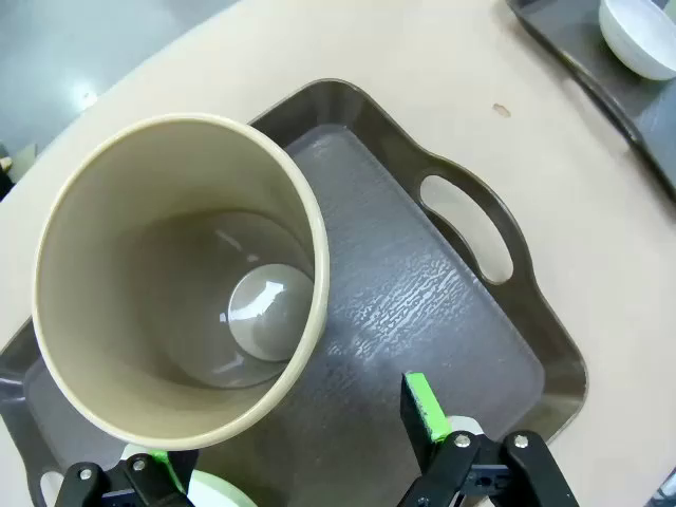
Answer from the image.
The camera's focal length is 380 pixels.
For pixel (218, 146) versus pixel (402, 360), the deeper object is pixel (402, 360).
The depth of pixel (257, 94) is 28.0cm.
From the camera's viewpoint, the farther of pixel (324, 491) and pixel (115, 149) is pixel (324, 491).
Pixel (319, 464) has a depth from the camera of 22.6cm.
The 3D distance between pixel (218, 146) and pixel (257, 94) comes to 20.0cm.
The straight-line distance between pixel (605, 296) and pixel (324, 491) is 24.8cm.
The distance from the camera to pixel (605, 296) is 23.8cm.
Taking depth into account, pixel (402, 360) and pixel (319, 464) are 8.8cm apart.
